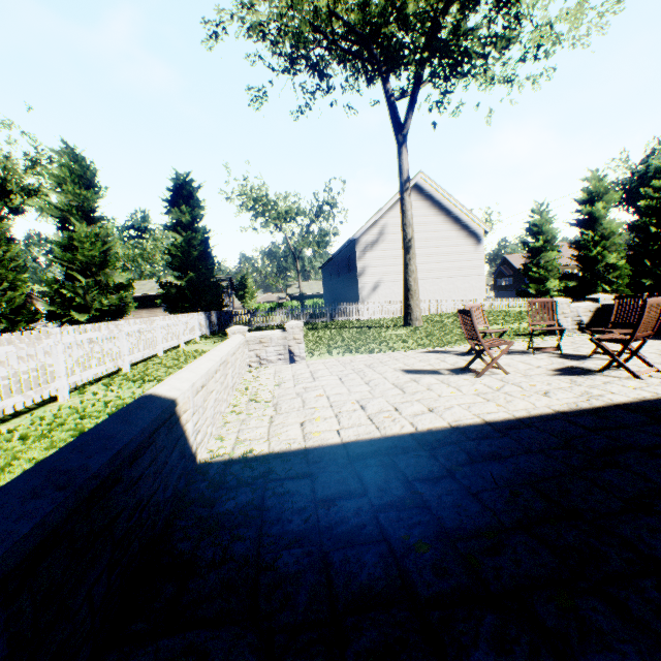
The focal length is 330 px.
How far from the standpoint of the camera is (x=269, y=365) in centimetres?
800

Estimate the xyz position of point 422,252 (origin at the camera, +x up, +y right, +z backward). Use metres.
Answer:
(5.91, 7.01, -25.05)

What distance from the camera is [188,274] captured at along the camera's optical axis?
2409 cm

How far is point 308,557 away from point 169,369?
7.85 m

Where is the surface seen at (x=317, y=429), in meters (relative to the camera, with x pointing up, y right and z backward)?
(-1.13, -0.15, -3.79)

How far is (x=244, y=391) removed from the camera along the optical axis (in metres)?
5.69

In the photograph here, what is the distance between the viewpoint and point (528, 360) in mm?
6359

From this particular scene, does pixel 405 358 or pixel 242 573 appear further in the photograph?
pixel 405 358

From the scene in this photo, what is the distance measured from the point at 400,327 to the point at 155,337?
984cm

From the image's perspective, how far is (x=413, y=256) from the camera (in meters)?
14.8

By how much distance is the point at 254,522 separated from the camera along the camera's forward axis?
2.24 metres

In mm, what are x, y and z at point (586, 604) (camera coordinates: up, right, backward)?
(-1231, 1147, -1483)

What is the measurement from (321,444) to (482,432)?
1.64m

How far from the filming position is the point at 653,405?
3699 mm

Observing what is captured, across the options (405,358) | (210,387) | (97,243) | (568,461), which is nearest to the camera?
(568,461)

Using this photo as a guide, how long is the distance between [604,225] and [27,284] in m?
43.1

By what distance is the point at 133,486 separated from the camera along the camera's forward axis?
187 cm

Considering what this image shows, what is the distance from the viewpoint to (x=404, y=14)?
15906 millimetres

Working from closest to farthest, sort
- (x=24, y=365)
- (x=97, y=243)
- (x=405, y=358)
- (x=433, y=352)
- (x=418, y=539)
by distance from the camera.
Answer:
1. (x=418, y=539)
2. (x=24, y=365)
3. (x=405, y=358)
4. (x=433, y=352)
5. (x=97, y=243)

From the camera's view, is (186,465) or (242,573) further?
(186,465)

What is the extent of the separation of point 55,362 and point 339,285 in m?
27.1

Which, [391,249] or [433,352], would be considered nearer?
[433,352]

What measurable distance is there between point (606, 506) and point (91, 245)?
93.8 ft
